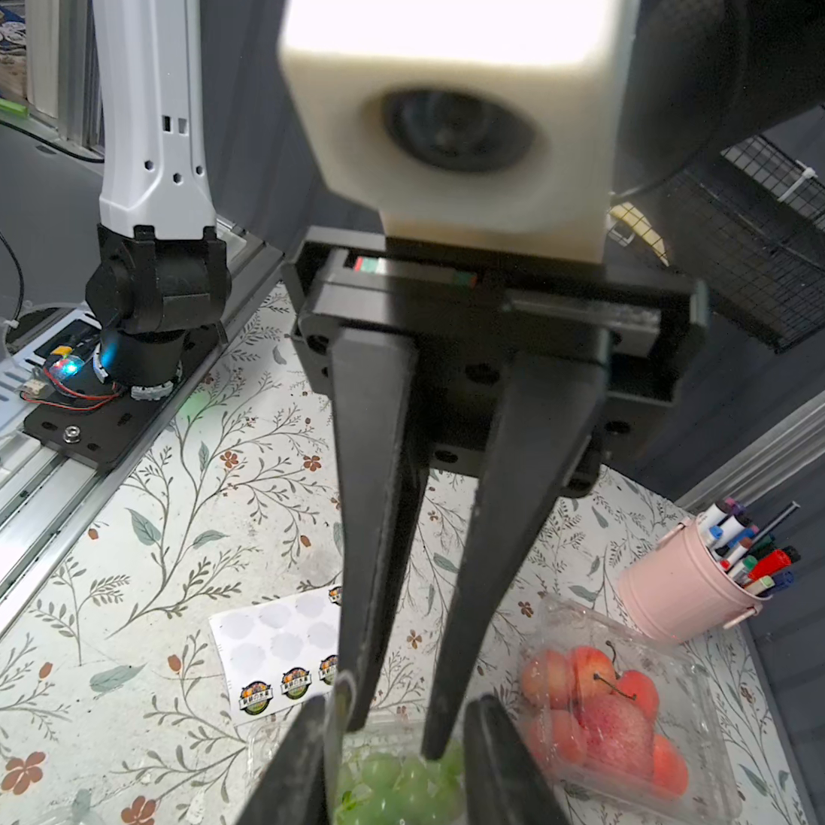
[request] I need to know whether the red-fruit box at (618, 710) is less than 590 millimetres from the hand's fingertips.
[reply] Yes
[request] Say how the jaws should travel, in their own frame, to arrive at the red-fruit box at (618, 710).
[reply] Right 165 millimetres, then down 271 millimetres, then forward 207 millimetres
